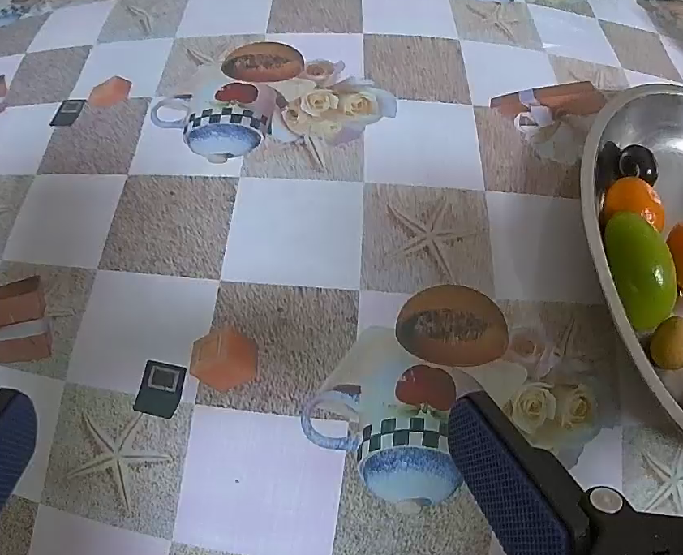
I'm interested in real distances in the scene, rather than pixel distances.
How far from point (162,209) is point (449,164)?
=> ~15.8 cm
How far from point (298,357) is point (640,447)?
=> ~17.4 cm
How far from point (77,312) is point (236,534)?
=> ~13.3 cm
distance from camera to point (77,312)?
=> Point (77,312) sits about 22.4 cm away.
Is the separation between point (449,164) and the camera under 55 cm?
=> Yes
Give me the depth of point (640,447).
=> It's about 20.1 cm away.
